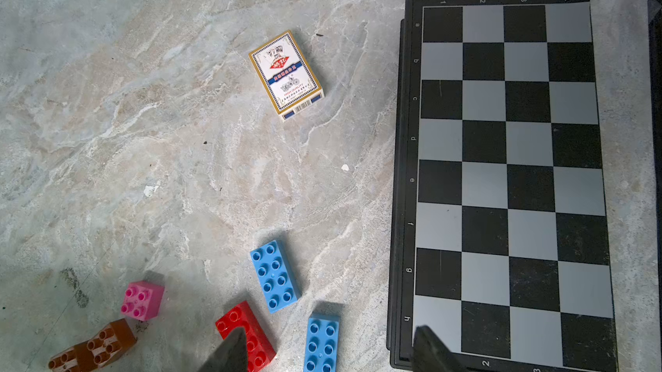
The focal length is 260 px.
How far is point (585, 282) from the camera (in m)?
0.220
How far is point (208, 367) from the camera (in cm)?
7.5
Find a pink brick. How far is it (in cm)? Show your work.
Location: (142, 298)
Edge pixels: (124, 296), (159, 305)
Apparent size = sqrt((159 - 124)**2 + (305 - 296)**2) = 36 px
Physical size ~ 3.8 cm
Distance from the camera = focal length * physical size / apparent size = 260 * 3.8 / 36 = 27.4 cm
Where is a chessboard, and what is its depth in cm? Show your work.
Location: (499, 267)
Edge pixels: (394, 199), (603, 193)
Apparent size = sqrt((603 - 394)**2 + (199 - 193)**2) = 209 px
Physical size ~ 18.0 cm
Distance from the camera = focal length * physical size / apparent size = 260 * 18.0 / 209 = 22.4 cm
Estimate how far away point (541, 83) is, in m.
0.252
